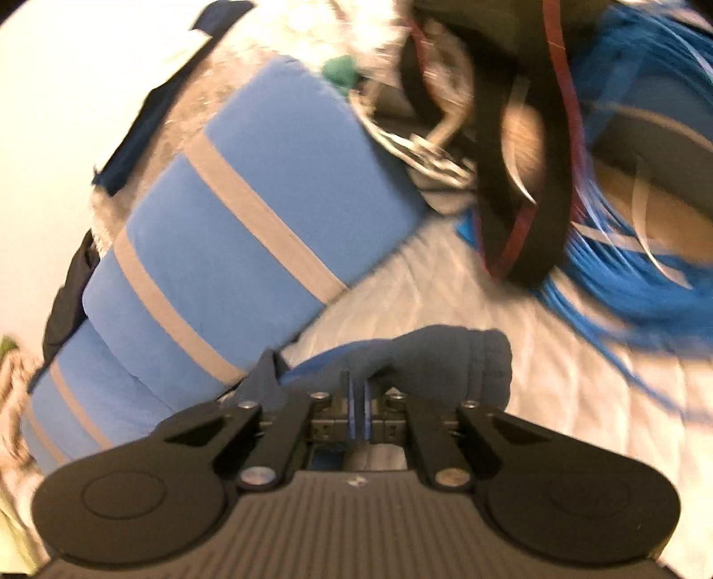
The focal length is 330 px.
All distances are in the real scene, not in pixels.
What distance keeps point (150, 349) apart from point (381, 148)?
1.537 ft

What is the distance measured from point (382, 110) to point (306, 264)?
23.5 cm

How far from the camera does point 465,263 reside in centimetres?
35.6

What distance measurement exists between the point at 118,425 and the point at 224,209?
47.8cm

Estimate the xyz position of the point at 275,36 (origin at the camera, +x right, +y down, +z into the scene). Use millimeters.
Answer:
(-135, -449, 415)

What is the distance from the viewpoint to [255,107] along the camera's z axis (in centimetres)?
37.4

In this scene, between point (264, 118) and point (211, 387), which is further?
point (211, 387)

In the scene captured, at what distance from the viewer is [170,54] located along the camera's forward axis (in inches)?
14.67

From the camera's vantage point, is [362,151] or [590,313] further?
[362,151]

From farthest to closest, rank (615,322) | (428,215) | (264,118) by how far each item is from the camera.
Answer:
1. (428,215)
2. (264,118)
3. (615,322)

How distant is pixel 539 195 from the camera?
241 millimetres

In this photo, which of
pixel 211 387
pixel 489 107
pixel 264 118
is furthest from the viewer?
pixel 211 387

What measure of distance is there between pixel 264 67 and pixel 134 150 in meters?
0.261

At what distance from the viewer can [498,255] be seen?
0.960 feet

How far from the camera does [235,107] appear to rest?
379 millimetres

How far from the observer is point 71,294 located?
0.480 m

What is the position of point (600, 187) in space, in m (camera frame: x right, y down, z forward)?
(0.262, -0.122, 0.266)

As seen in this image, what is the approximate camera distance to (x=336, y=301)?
0.470 metres

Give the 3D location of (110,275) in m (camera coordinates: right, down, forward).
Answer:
(-0.405, -0.043, 0.440)

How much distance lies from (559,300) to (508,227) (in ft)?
0.308

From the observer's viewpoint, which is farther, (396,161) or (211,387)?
(211,387)

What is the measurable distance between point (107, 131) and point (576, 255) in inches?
27.65

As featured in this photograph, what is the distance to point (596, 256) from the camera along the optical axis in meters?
0.225
